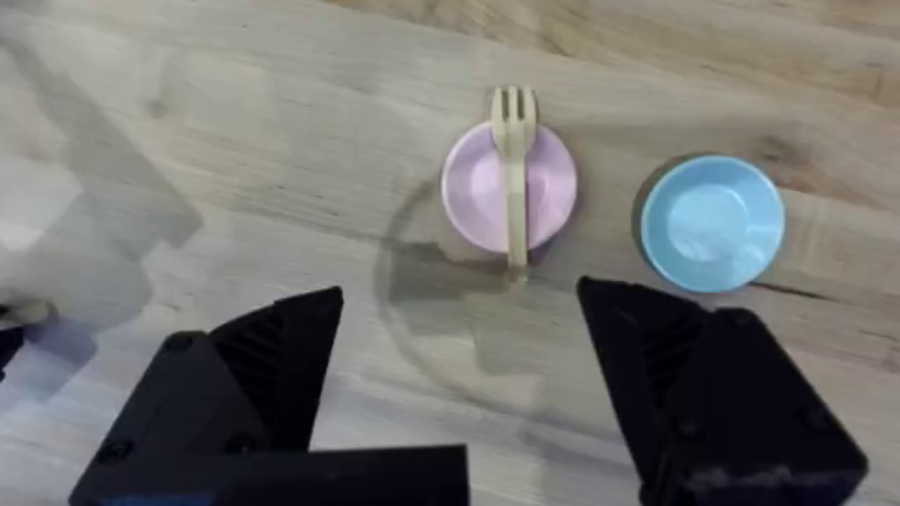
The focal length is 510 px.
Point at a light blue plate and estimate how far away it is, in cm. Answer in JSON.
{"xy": [710, 222], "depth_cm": 29.9}
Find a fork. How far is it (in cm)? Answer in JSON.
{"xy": [513, 167], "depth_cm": 30.4}
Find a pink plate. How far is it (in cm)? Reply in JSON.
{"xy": [478, 190], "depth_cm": 31.0}
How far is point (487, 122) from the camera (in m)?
0.298
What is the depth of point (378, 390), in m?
0.340
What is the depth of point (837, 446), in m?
0.099
